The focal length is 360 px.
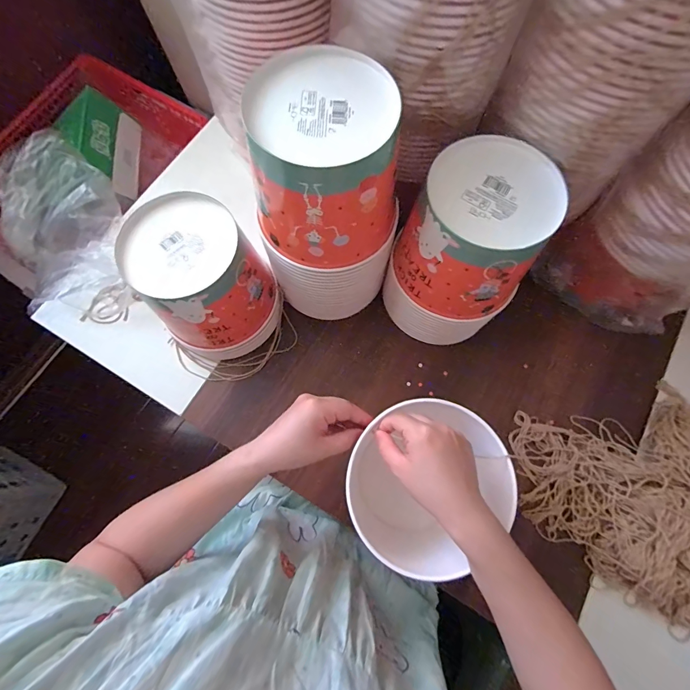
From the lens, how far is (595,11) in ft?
0.827

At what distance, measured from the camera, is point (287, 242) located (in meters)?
0.369

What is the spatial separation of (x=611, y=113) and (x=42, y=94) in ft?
3.509

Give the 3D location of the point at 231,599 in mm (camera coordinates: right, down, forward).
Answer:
(-87, 194, 275)

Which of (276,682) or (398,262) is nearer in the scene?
(276,682)

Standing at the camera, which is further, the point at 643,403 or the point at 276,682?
the point at 643,403

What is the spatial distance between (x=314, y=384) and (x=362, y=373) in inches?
2.82

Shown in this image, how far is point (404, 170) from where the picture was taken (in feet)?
1.326

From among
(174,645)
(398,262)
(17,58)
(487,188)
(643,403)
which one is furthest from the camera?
(17,58)

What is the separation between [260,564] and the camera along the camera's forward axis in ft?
1.098

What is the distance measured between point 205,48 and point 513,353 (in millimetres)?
547

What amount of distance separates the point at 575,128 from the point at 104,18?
1.082 meters

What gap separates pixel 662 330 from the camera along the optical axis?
528 mm

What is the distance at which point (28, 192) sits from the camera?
589 millimetres

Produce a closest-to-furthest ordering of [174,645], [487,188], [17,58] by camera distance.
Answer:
[174,645], [487,188], [17,58]

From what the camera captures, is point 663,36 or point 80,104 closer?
point 663,36

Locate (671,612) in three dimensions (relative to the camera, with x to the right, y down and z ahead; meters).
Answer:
(0.379, 0.311, 0.418)

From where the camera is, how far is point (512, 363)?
52.9 centimetres

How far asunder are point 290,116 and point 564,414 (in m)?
0.496

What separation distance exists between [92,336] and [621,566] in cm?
76.2

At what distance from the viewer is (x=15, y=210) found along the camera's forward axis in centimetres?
58.5

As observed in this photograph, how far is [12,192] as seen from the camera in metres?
0.592

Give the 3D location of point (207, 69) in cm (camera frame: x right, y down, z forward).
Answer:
(-16.2, -32.5, 42.5)
